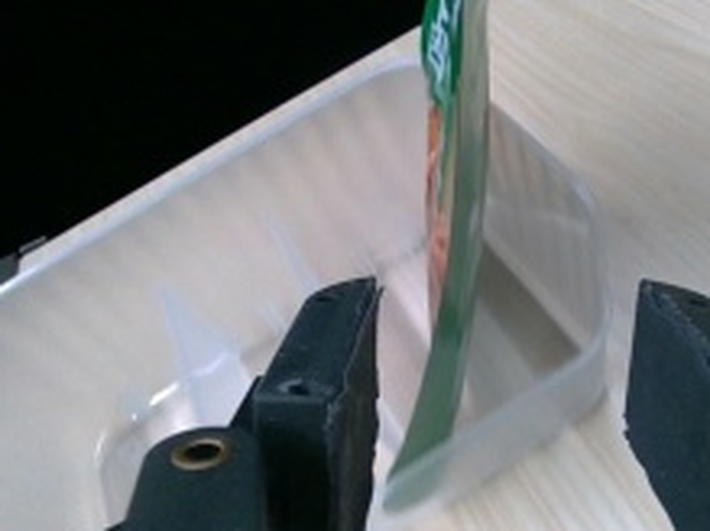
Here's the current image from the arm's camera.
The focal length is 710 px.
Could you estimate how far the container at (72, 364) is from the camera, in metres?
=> about 0.323 m
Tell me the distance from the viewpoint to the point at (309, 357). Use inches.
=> about 3.2 in
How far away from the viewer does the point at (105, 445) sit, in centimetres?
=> about 34.5 cm
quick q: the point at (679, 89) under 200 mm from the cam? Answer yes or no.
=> no
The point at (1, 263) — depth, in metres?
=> about 0.489 m
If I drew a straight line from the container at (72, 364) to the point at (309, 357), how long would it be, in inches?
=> about 10.7 in
